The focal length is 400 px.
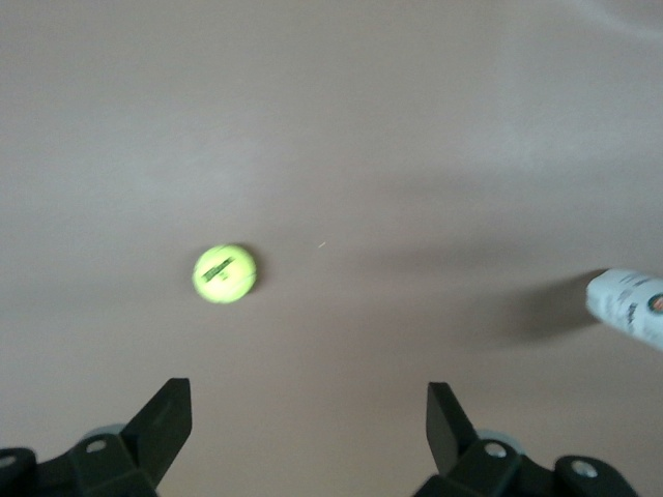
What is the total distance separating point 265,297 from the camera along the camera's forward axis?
532mm

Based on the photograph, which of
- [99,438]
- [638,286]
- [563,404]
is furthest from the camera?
[563,404]

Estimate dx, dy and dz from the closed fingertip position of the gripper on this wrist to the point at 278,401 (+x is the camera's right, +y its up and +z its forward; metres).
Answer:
(-0.068, -0.144, 0.393)

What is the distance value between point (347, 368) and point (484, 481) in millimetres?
473

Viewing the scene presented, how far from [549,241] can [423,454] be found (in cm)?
34.7

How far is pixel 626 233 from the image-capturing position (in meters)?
0.53

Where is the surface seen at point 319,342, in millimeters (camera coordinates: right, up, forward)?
(-21, -121, 544)

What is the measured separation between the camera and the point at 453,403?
0.432 feet

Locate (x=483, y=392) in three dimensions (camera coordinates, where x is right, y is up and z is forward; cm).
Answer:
(21.0, -19.8, 56.4)

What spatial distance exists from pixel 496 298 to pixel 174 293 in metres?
0.43

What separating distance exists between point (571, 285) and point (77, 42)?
27.33 inches

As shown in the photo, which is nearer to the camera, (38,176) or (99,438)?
(99,438)

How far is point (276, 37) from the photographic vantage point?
476 mm

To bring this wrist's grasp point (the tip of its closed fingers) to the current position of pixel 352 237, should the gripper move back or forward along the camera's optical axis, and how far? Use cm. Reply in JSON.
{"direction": "forward", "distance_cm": 35.6}

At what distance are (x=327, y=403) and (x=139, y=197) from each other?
1.219ft

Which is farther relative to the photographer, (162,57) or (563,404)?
(563,404)

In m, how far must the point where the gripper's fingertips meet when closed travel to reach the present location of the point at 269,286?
0.37

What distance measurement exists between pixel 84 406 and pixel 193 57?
1.598 feet

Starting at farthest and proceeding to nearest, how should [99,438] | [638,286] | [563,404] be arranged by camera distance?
1. [563,404]
2. [638,286]
3. [99,438]

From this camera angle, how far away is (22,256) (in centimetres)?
51.3

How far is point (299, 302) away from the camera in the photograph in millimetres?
534

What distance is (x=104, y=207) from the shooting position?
0.51 meters

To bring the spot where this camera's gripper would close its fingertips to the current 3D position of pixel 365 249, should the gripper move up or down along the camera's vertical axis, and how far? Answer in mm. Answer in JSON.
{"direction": "up", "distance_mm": 67}

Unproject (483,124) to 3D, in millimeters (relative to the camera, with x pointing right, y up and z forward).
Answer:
(186, 160, 500)

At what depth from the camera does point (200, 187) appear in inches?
19.86

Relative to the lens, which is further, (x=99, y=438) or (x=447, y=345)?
(x=447, y=345)

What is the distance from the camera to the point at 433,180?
510mm
